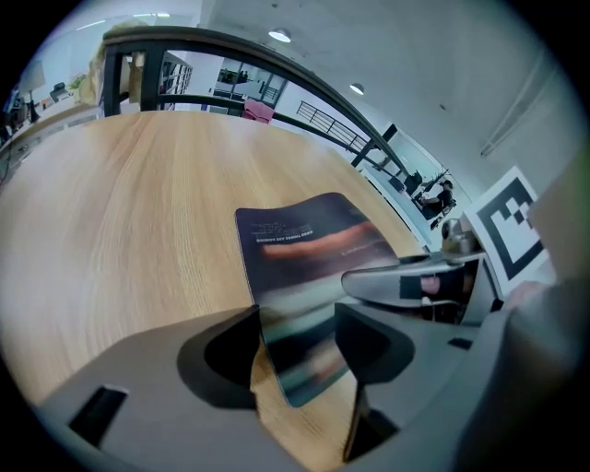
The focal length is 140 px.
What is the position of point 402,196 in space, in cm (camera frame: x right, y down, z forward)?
(104.7, -38.5, 113.8)

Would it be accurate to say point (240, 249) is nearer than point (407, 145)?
Yes

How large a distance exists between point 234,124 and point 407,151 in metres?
6.25

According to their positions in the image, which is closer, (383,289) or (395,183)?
(383,289)

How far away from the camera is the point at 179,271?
0.287ft

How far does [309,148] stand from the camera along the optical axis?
44.0 centimetres

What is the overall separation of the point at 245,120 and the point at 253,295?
51.6 centimetres

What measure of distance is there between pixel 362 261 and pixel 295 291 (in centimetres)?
7.6

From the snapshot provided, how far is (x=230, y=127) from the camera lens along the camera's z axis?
276 mm

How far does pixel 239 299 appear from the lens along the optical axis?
0.327 ft

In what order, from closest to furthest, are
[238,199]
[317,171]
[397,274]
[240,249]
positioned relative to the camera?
[397,274]
[240,249]
[238,199]
[317,171]

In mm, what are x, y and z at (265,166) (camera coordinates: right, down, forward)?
(-54, -126, 233)

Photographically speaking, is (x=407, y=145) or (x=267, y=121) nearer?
(x=267, y=121)

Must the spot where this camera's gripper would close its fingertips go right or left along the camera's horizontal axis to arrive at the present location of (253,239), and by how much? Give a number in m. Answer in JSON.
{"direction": "left", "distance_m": 0.051}

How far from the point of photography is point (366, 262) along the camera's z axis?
0.14m

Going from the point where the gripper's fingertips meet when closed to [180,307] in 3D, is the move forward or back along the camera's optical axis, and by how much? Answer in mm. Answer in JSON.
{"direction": "back", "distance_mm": 35}

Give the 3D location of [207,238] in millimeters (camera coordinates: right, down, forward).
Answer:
(-80, 2, 114)

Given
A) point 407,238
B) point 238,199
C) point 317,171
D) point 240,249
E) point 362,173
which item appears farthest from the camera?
point 362,173

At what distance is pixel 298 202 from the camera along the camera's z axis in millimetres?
212

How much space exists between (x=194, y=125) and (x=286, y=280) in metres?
0.37

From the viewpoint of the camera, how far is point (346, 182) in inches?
15.51

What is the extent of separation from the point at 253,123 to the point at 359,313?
54.7 centimetres

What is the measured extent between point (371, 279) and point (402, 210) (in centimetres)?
105.4

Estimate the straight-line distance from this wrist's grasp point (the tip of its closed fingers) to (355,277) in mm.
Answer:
52

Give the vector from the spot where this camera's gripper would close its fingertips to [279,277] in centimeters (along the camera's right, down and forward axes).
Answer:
(-2.2, -1.6, 1.1)

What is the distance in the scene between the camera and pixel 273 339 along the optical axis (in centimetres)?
9.1

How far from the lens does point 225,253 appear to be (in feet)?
0.38
